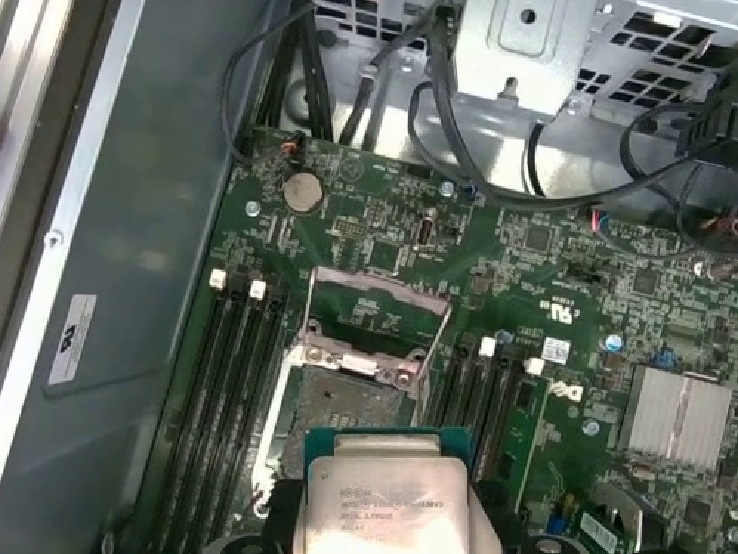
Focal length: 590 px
extra camera distance the green motherboard located at (581,297) compared to point (22,347) (centimetres): 15.0
the small square silver-topped cpu located at (382,529) distance to camera (centimetres): 15.5
sensor-to-point (73,299) distance (centimetres): 18.2
farther one between point (667,30) and point (632,424): point (632,424)
